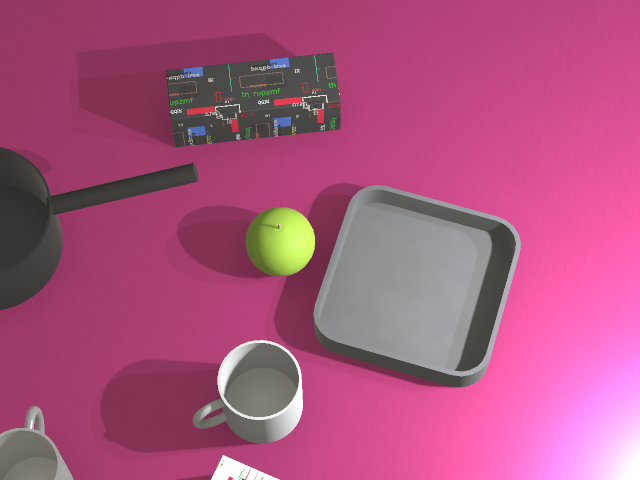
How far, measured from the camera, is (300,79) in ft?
5.987

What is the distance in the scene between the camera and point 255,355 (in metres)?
1.706

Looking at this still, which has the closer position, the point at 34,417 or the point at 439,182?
the point at 34,417

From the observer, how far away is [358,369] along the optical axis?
5.733ft

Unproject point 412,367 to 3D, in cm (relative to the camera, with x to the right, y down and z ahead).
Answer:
(10.3, 14.2, 172.0)

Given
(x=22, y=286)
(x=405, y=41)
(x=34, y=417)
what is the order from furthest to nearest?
1. (x=405, y=41)
2. (x=22, y=286)
3. (x=34, y=417)

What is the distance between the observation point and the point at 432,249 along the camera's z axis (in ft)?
5.924

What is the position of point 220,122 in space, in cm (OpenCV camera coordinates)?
(-11.8, -13.9, 182.4)

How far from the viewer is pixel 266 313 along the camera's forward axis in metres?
1.776

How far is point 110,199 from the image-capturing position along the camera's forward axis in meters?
1.729

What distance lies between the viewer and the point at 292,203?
6.020ft

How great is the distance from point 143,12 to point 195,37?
0.252 feet

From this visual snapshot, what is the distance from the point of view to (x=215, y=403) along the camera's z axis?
5.424 feet

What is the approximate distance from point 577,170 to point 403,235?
228 millimetres

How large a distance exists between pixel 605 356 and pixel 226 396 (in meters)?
0.432

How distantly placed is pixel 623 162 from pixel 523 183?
12.5 centimetres

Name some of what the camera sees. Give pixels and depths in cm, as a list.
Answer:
- tray (417, 286): 178.6 cm
- box (254, 99): 181.4 cm

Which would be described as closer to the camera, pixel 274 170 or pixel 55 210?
pixel 55 210
